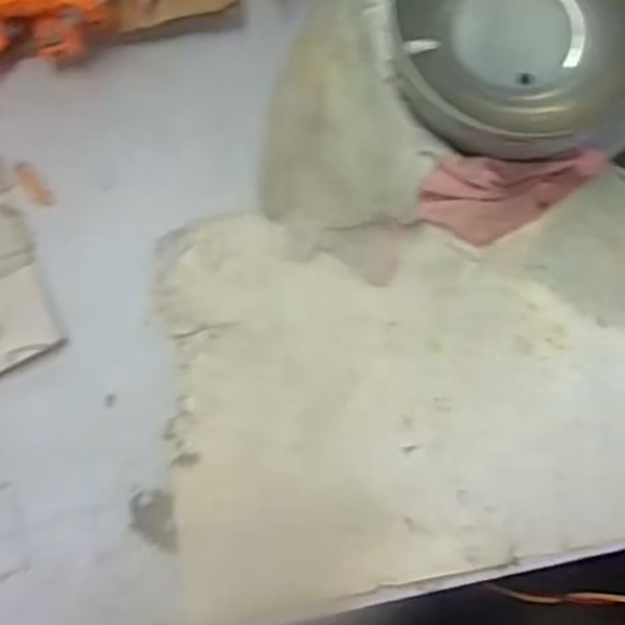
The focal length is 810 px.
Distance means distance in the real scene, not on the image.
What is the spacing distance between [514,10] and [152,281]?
25.2 cm

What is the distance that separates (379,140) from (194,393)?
16.7 cm

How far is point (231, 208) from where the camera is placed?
1.495 feet

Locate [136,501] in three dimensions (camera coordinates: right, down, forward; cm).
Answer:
(-8.6, 9.3, 41.5)

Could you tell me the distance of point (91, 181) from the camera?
1.545 feet

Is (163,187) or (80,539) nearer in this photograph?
(80,539)

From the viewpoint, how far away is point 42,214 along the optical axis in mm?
465

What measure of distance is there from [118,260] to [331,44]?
0.564 ft

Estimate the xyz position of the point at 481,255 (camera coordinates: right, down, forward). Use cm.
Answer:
(9.3, -3.2, 43.6)

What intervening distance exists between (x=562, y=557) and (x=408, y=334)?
0.14 meters

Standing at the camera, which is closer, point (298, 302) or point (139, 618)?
point (139, 618)

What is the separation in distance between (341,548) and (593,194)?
0.23 meters

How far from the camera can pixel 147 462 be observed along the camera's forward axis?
0.42 meters

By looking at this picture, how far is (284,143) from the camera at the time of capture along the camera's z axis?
1.492ft

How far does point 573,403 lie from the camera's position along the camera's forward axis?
0.41 meters

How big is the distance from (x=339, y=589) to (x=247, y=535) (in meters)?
0.05

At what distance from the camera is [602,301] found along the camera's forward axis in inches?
16.84

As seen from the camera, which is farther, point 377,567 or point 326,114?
point 326,114

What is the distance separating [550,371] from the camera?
1.377 feet

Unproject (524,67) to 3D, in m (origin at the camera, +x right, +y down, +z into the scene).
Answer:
(0.118, -0.137, 0.438)

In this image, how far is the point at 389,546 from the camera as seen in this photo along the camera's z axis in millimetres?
406
